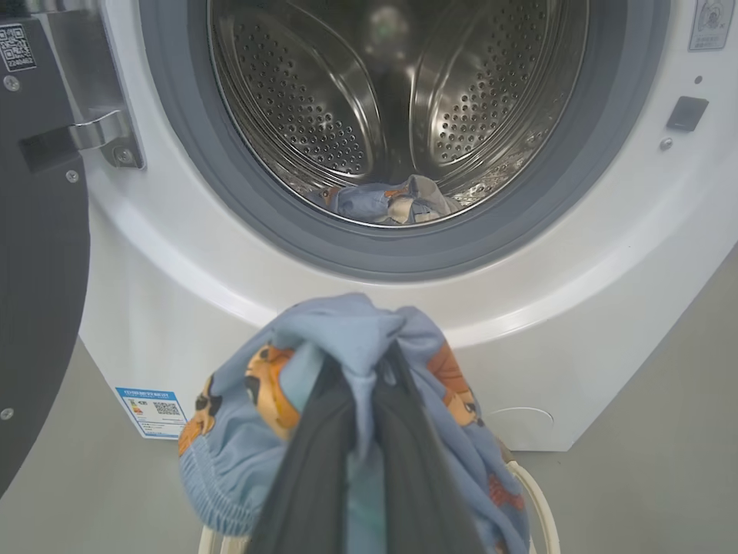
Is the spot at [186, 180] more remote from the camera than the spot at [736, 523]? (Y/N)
N
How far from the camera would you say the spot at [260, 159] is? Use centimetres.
33cm.
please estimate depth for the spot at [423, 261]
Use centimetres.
Approximately 31cm.
